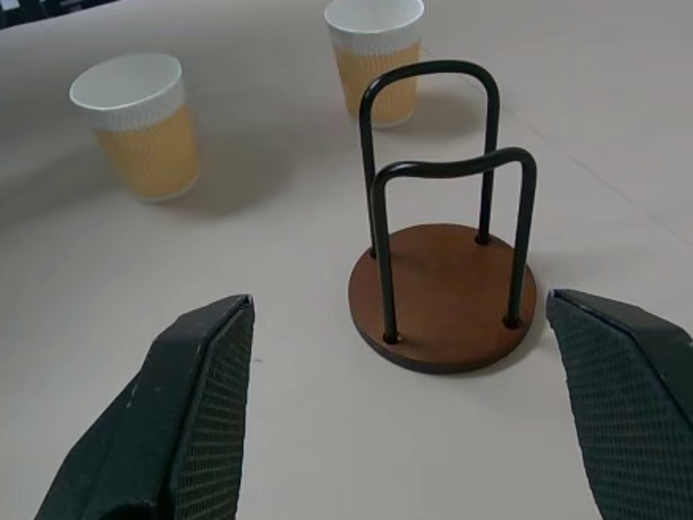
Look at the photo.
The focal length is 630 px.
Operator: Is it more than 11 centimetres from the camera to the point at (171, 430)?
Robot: no
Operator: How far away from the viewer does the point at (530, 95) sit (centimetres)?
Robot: 44.3 centimetres
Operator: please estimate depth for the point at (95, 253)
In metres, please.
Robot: 0.377 metres
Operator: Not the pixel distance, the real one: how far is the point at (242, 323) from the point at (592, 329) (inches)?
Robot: 2.0 inches
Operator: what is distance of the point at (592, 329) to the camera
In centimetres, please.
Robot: 9.1 centimetres
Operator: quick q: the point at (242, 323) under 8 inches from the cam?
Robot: yes
